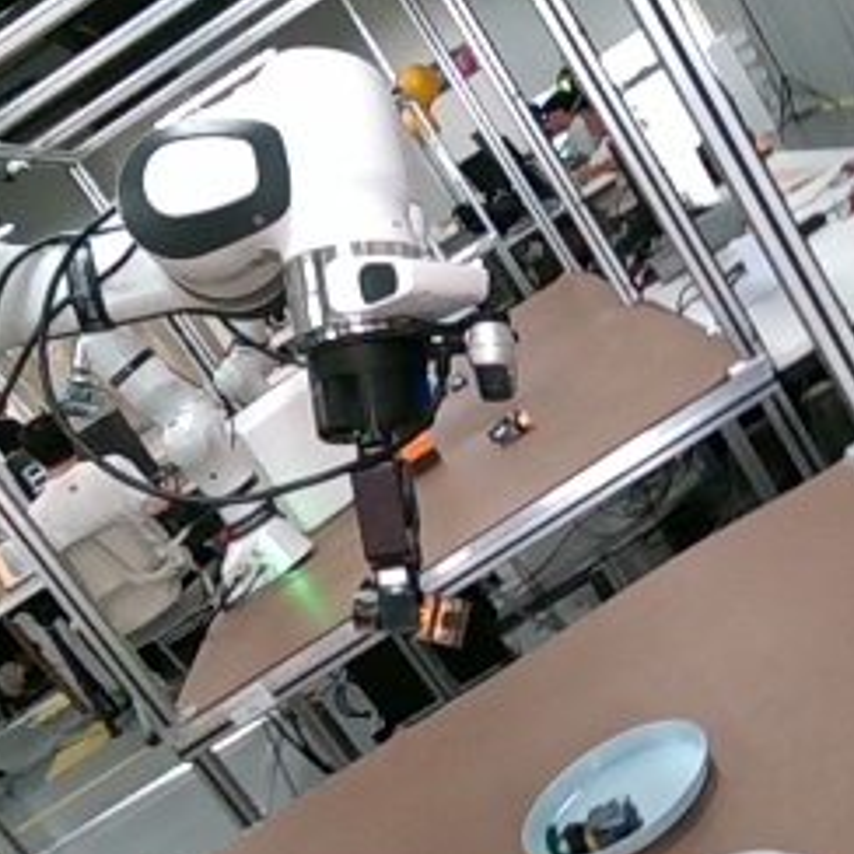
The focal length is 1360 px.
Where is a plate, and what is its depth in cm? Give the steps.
Location: (652, 764)
Edges: (523, 845), (708, 753)
Span in pixels = √((708 - 523)² + (845 - 753)²) = 207 px
Real span ≈ 18.2 cm
Distance = focal length × real span / span in pixels = 1360 × 18.2 / 207 = 119.6 cm
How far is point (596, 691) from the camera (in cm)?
143.6
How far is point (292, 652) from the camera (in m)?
2.316
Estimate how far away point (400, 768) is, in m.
1.557
